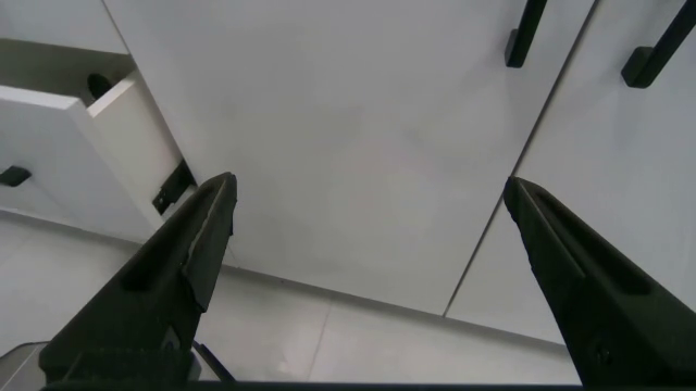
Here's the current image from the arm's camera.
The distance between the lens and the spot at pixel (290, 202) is 47.9 centimetres.
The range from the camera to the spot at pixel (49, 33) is 34.0 centimetres.
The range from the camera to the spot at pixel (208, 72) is 34.7 centimetres.
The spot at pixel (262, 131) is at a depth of 39.2 centimetres.
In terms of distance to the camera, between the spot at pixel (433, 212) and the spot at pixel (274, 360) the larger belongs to the spot at pixel (274, 360).
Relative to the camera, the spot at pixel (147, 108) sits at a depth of 41.6 centimetres.
